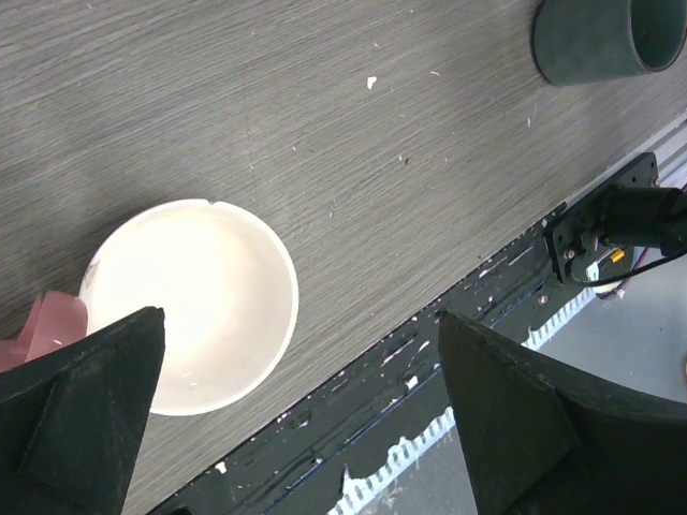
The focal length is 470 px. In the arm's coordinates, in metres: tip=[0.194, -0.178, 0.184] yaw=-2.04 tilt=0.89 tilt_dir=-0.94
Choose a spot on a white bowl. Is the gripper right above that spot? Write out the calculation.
White bowl: at (195, 260)
Going straight down, the gripper lands at: (181, 266)
Offset right in the image ≈ 0.008 m
Offset up in the image ≈ 0.003 m
Image right, in the arm's axes = (cos(yaw), sin(yaw)) = (cos(-2.04), sin(-2.04)) = (-0.452, -0.892)
Image up, in the arm's axes = (-sin(yaw), cos(yaw)) = (0.892, -0.452)
Move = offset right × image right + offset up × image up = 0.008 × (-0.452, -0.892) + 0.003 × (0.892, -0.452) = (-0.001, -0.008) m
Goal = tip + move = (0.194, -0.178) + (-0.001, -0.008) = (0.193, -0.186) m
Length of the move = √((-0.001)² + (-0.008)²) = 0.008 m
Lined up (within 0.02 m)? 0.008 < 0.02, so yes
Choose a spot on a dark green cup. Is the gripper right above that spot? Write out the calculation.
Dark green cup: at (603, 40)
Going straight down, the gripper lands at: (181, 266)
Offset right in the image ≈ 0.325 m
Offset up in the image ≈ 0.168 m
Image right, in the arm's axes = (cos(yaw), sin(yaw)) = (cos(-2.04), sin(-2.04)) = (-0.452, -0.892)
Image up, in the arm's axes = (-sin(yaw), cos(yaw)) = (0.892, -0.452)
Move = offset right × image right + offset up × image up = 0.325 × (-0.452, -0.892) + 0.168 × (0.892, -0.452) = (0.003, -0.366) m
Goal = tip + move = (0.194, -0.178) + (0.003, -0.366) = (0.197, -0.544) m
Length of the move = √(0.003² + (-0.366)²) = 0.366 m
Lined up (within 0.02 m)? 0.366 ≥ 0.02, so no
